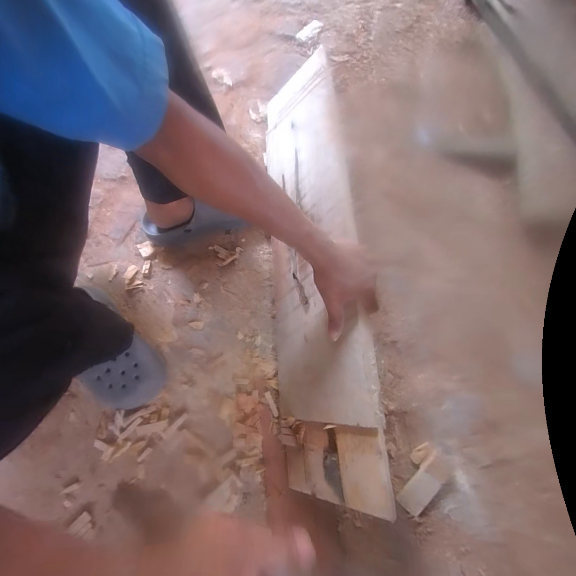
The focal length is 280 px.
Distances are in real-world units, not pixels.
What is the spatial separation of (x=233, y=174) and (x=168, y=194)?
9.50 inches

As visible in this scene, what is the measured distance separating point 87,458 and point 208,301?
0.339m

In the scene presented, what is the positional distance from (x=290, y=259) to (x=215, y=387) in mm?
277

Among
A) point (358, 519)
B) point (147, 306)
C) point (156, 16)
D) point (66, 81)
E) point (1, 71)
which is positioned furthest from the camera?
point (147, 306)

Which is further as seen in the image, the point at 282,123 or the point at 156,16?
the point at 282,123

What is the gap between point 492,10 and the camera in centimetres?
89.1

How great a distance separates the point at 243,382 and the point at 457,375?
0.414 metres

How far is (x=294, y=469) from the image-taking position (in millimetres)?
453

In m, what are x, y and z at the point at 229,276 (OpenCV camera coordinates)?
(-0.123, -0.025, 0.578)

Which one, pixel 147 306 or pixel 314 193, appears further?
pixel 147 306

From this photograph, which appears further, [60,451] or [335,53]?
[335,53]

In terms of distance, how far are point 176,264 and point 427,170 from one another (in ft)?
1.989

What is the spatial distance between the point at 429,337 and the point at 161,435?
0.539 metres

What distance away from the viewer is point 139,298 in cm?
56.8

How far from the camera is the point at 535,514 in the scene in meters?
0.476

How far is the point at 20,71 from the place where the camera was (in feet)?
0.558

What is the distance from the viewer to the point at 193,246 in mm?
602

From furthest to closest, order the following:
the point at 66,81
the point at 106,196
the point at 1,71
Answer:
the point at 106,196
the point at 66,81
the point at 1,71

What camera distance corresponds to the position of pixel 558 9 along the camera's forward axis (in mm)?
920

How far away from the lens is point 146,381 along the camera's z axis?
47.5 cm

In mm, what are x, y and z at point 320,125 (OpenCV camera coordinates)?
(61, -311, 527)

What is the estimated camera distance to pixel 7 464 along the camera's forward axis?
1.551 feet

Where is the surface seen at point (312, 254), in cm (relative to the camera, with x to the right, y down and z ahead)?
(3.3, -4.5, 36.8)
